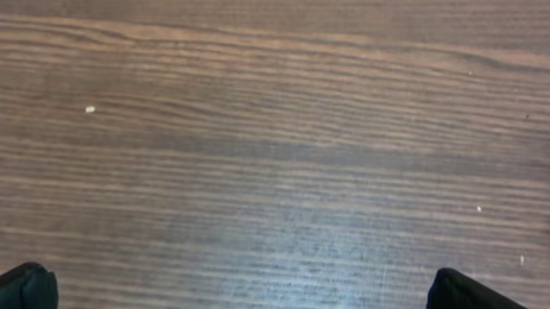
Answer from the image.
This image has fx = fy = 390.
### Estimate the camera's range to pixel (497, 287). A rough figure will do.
16 cm.

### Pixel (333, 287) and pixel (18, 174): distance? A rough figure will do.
14 cm.

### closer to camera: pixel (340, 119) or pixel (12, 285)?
Pixel (12, 285).

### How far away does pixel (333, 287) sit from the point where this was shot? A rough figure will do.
15 cm.

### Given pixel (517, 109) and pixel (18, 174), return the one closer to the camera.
Pixel (18, 174).

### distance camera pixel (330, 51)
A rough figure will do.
21 cm.

